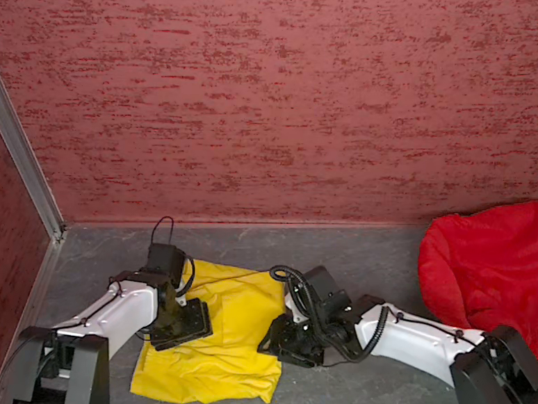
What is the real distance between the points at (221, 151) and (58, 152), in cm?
36.1
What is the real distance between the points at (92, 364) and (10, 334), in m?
0.69
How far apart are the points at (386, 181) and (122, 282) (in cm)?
69.6
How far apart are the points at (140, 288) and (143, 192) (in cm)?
55.8
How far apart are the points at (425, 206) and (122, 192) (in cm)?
73.0
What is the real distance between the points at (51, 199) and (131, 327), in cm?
69.8
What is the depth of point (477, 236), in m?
1.11
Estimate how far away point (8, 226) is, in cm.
106.5
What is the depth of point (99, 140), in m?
1.09
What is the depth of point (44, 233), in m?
1.25
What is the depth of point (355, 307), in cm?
73.0
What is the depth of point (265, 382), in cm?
94.2
